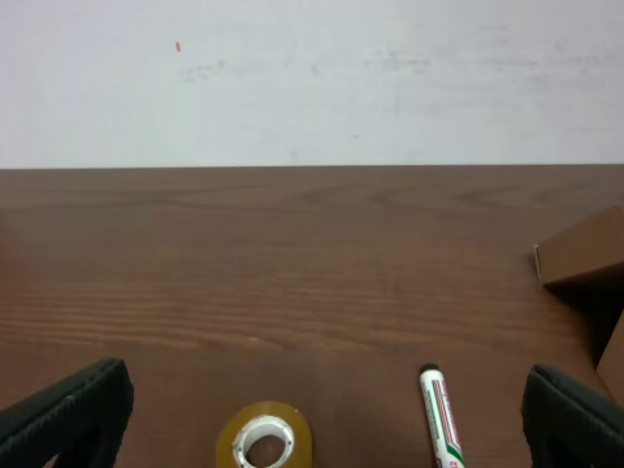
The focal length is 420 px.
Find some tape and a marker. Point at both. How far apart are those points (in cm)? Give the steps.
Tape: at (269, 417), depth ≈ 25.2 cm
Marker: at (433, 389), depth ≈ 26.9 cm
Offset across the image ≈ 10.3 cm
Depth offset = 26.9 - 25.2 = 1.7 cm
Total distance = √(offset across the image² + depth offset²) = √(10.3² + 1.7²) = 10.4 cm
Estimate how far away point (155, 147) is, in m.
0.595
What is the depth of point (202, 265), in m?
0.417
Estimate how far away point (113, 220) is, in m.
0.497
